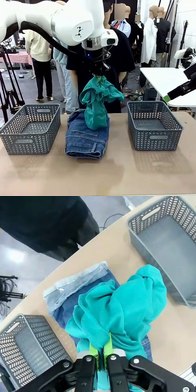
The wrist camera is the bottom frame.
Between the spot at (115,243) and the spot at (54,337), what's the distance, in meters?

0.406 m.

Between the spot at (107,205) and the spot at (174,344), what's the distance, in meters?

1.535 m.

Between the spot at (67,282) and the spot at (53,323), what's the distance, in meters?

0.175 m.

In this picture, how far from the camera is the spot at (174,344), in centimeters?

43.9 cm.

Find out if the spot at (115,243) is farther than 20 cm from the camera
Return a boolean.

True

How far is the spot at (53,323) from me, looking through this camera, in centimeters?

53.5 cm.

